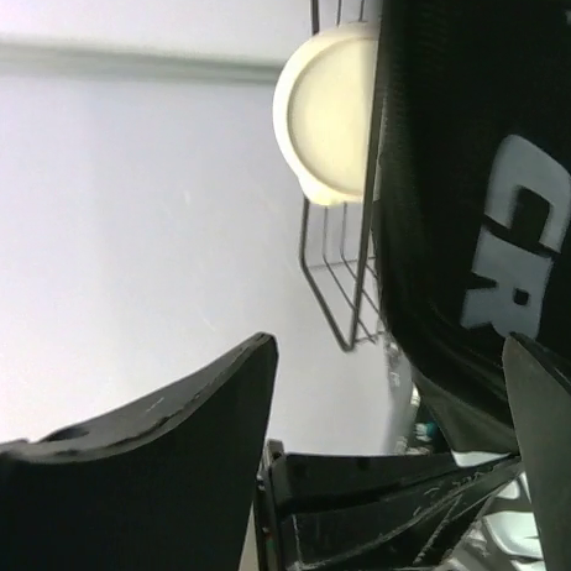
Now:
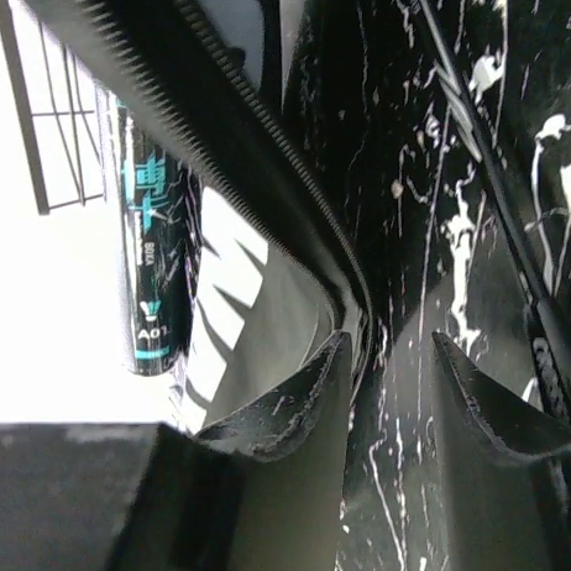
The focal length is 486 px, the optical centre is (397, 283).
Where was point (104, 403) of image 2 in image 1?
hidden
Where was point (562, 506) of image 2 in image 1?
on the gripper
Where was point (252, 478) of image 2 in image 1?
on the gripper
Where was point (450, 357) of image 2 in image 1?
on the gripper
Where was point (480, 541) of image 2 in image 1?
on the gripper
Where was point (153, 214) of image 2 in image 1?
hidden
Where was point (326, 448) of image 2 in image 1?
on the gripper
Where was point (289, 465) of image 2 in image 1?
on the gripper
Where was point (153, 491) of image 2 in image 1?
on the gripper
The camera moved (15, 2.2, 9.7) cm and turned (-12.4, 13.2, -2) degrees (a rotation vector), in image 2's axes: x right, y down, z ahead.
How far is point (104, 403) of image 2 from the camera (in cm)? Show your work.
Same point in image 1: hidden, so can't triangulate
Depth ≈ 70.4 cm
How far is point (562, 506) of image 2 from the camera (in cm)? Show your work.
Same point in image 1: it moves with the camera, so can't triangulate
Depth ≈ 4.2 cm
